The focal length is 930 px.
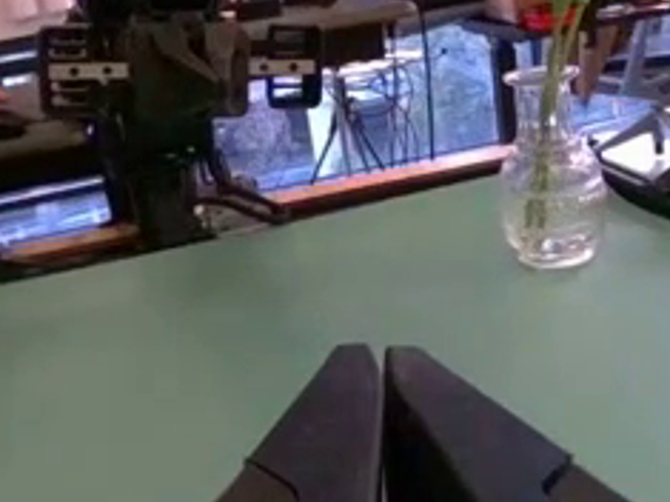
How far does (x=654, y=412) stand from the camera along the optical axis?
455mm

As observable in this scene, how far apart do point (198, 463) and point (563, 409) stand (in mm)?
185

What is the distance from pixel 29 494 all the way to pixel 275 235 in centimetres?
37.4

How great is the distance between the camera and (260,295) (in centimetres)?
67.6

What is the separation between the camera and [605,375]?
0.50 meters

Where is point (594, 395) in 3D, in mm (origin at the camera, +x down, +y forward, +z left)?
(73, 480, -132)

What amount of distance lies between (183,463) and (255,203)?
1.167ft

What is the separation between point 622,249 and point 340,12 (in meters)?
0.62

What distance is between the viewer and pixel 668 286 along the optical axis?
0.59 m

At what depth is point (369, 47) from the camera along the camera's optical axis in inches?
45.21

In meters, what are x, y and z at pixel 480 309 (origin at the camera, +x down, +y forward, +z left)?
(0.037, 0.602, -0.093)

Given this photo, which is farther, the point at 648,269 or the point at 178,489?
the point at 648,269

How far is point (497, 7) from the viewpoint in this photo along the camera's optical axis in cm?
255.3

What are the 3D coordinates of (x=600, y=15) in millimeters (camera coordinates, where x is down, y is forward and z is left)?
(-598, 2360, -672)

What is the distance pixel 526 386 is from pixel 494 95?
264.6 centimetres

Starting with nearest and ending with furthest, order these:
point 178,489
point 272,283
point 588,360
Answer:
point 178,489 → point 588,360 → point 272,283

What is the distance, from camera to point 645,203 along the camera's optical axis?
0.74 meters

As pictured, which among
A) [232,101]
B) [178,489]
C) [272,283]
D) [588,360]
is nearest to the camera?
[178,489]

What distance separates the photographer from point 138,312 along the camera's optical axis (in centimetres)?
67.9

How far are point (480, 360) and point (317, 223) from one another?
30.0cm

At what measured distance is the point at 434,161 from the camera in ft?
2.94

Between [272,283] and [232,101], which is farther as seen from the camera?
[272,283]
